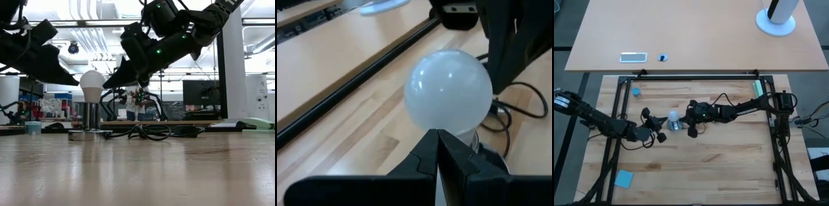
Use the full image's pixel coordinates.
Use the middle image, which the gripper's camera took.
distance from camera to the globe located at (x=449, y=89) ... 107 millimeters
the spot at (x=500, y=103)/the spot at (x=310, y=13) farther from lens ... the spot at (x=310, y=13)
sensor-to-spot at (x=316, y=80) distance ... 492 millimeters
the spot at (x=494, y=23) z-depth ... 146 millimeters
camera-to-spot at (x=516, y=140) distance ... 227 millimeters
